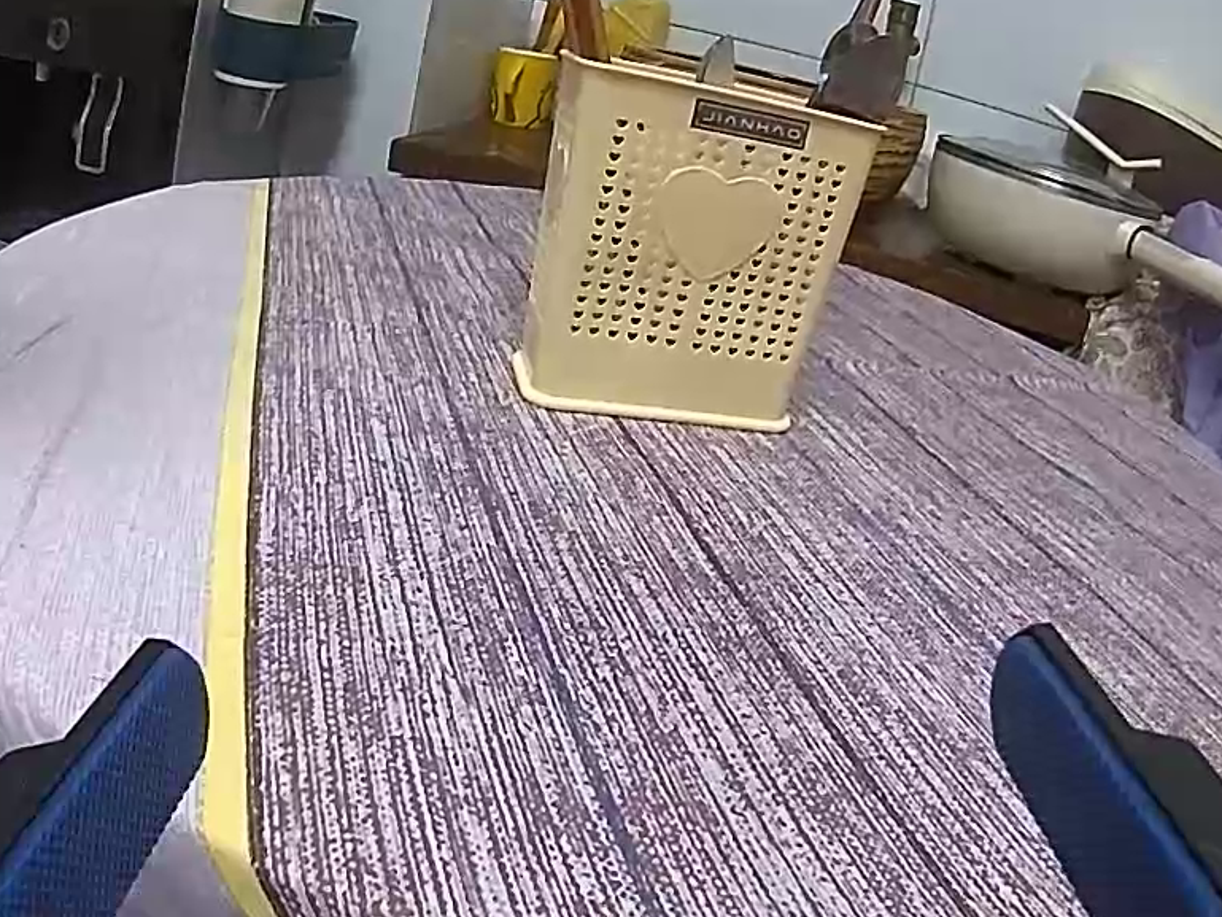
Is the width of the cream plastic utensil holder at pixel [692, 221] larger than 70 mm? True or false?
true

Toward the purple wood-grain cloth at pixel [647, 846] in the image: is the cream plastic utensil holder at pixel [692, 221] moved up or down?
down

Which way, closer to the camera or farther from it, must the purple wood-grain cloth at pixel [647, 846] be carried to arrive at the cream plastic utensil holder at pixel [692, 221]?
farther

